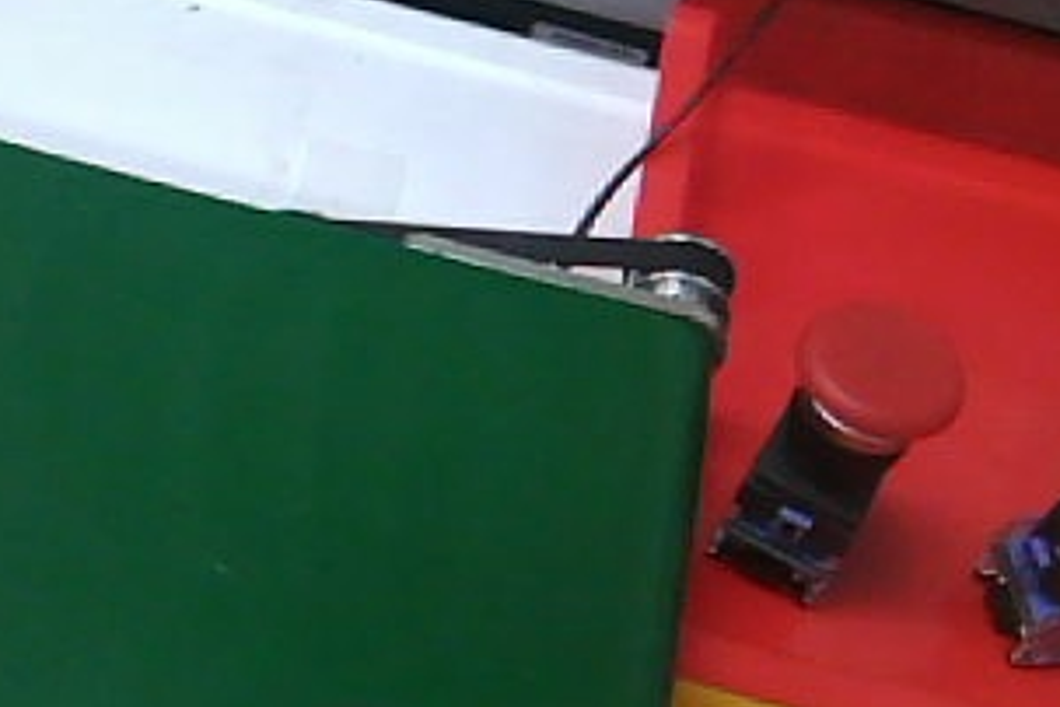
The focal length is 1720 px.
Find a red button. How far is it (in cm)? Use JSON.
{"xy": [883, 372], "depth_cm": 38.8}
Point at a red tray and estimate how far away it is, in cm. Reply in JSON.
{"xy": [865, 162], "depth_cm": 53.8}
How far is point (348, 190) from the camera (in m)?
0.511
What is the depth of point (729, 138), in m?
0.537
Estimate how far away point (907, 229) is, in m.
0.522
